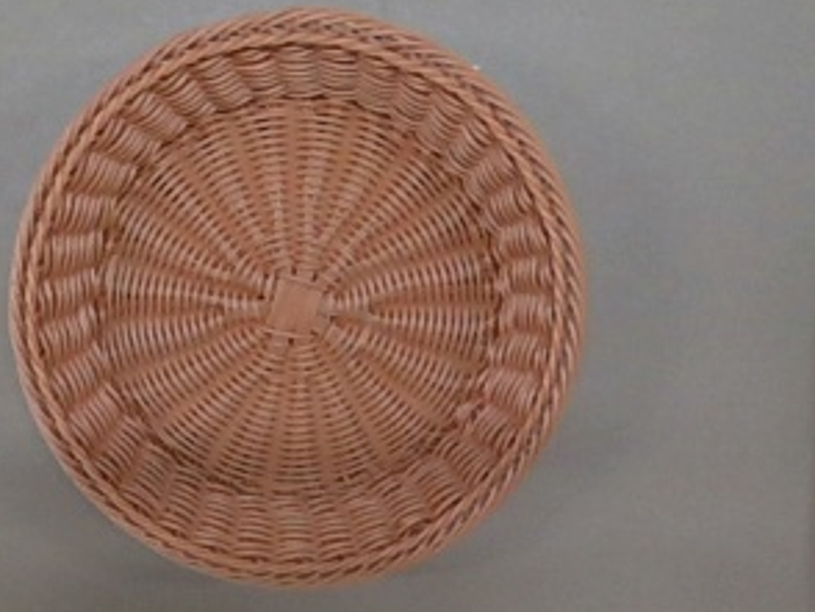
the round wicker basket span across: 11.4 in
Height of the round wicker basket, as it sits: 2.4 in
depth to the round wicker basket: 23.0 in
